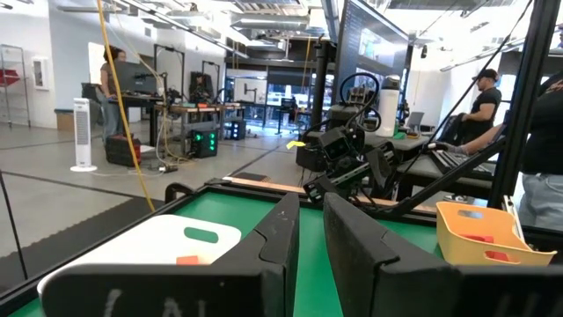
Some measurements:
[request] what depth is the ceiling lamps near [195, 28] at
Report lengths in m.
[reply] 5.09 meters
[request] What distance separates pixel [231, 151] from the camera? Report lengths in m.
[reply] 5.08 meters
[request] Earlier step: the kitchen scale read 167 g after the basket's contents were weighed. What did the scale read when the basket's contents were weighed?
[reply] 167 g
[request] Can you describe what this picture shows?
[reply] A dark gripper reaches over a green table holding a white board and a yellow-orange basket, with people, desks and equipment in a large workshop-like room behind it.
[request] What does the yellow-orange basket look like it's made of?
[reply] It looks like it's made of plastic.
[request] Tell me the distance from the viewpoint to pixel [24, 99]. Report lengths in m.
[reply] 5.02 meters
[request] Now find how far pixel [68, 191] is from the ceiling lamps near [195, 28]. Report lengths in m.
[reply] 3.58 meters
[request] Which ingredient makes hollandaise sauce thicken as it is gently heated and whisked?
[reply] Egg yolks
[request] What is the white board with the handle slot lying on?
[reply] The green tabletop
